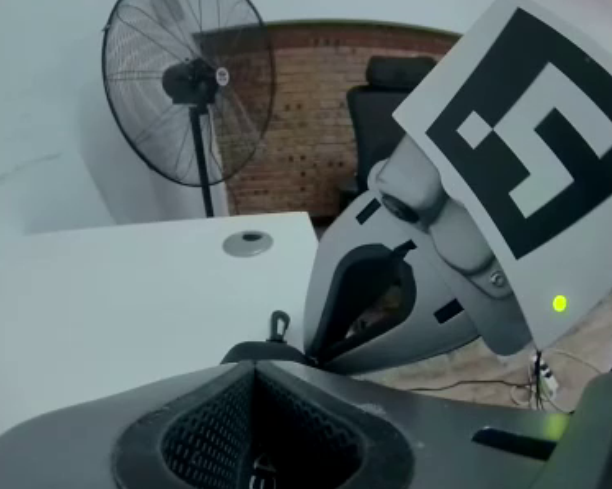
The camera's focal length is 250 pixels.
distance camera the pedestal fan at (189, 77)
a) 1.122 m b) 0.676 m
b
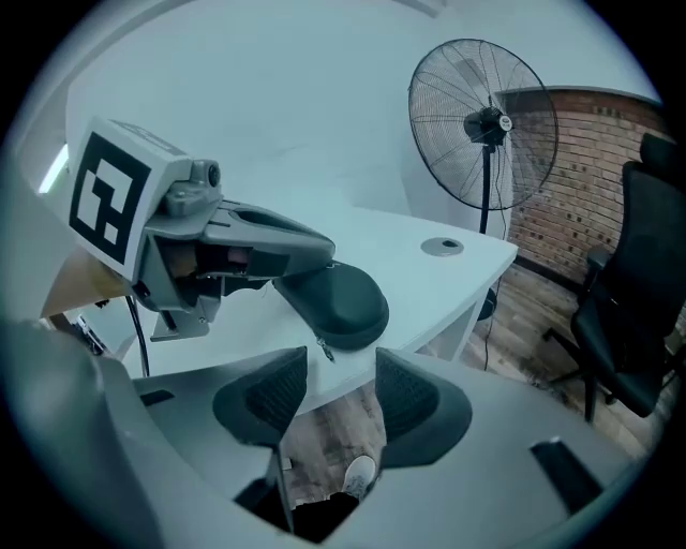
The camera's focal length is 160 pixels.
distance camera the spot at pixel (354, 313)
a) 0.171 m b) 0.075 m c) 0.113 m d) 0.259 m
c
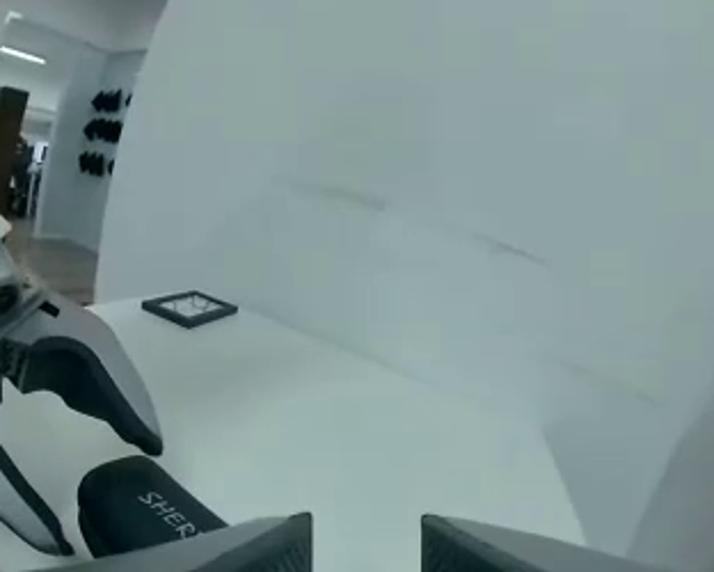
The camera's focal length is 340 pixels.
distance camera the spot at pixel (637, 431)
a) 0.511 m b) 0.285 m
a
